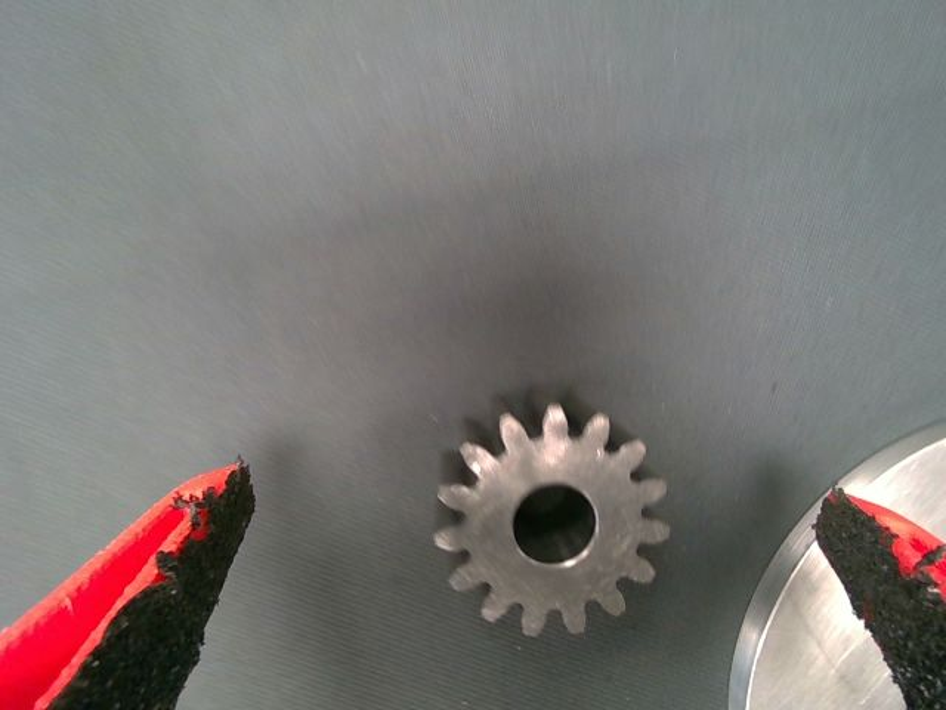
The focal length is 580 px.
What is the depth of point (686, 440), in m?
0.130
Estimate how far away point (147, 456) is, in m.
0.123
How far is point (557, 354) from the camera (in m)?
0.126
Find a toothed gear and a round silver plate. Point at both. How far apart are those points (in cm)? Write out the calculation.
Toothed gear: at (553, 459), depth ≈ 11.8 cm
Round silver plate: at (806, 654), depth ≈ 13.1 cm
Gap in the image plane ≈ 7.7 cm
Depth gap = 13.1 − 11.8 = 1.3 cm
Straight-line distance = √(gap in the image plane² + depth gap²) = √(7.7² + 1.3²) = 7.8 cm
